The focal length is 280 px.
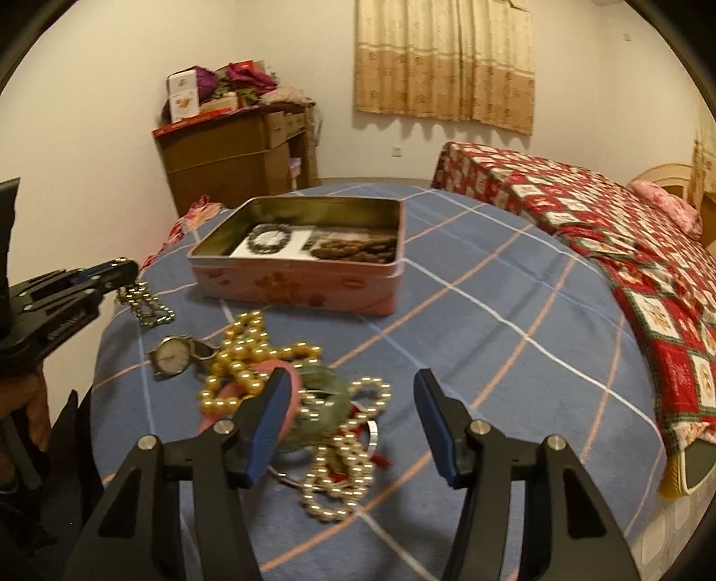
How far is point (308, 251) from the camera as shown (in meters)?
0.309

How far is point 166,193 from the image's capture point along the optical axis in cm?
111.8

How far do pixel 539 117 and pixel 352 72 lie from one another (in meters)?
1.662

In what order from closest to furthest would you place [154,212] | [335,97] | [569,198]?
[569,198], [154,212], [335,97]

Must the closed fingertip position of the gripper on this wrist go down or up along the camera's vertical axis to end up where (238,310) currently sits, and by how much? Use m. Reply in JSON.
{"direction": "up", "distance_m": 0.031}

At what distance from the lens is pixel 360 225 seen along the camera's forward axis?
0.342 meters

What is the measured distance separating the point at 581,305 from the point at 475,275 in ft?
0.425

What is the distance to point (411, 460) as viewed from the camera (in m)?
0.136

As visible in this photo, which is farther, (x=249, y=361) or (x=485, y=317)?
(x=485, y=317)

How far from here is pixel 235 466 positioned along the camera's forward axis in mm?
61

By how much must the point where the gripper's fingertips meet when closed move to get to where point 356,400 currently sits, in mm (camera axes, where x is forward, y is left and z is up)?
(39, -3, -25)

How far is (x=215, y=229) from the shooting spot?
269 mm

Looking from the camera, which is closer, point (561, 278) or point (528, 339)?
point (528, 339)

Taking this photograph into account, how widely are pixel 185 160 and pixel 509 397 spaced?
1.489 meters

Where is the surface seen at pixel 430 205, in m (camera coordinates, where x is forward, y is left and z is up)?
(0.399, -0.128, 0.157)

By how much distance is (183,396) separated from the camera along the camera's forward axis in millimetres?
165

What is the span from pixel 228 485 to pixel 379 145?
7.917 feet

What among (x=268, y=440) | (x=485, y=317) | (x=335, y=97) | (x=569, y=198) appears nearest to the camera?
(x=268, y=440)

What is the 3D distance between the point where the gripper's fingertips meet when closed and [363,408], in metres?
0.037

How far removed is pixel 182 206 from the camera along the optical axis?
121.4 centimetres

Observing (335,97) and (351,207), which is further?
(335,97)

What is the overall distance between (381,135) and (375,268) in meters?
2.236

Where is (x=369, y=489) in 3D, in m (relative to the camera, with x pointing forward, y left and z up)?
(0.124, -0.011, -0.100)

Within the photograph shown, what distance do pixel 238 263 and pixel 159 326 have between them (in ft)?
0.334

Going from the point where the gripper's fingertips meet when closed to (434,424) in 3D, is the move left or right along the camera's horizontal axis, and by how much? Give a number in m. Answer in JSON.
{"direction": "right", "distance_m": 0.028}

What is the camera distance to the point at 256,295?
0.786 ft

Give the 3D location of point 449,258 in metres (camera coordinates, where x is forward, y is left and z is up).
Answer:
(0.293, -0.113, 0.053)
